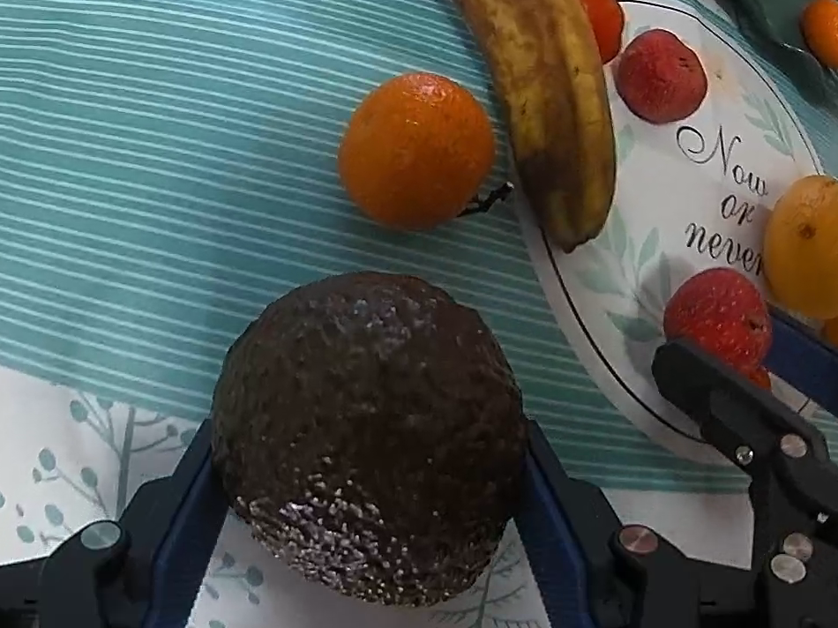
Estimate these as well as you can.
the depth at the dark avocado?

81 mm

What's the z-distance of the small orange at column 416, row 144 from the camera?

120 mm

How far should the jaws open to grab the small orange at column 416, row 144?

35 mm

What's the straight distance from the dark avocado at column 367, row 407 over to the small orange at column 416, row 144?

66 mm

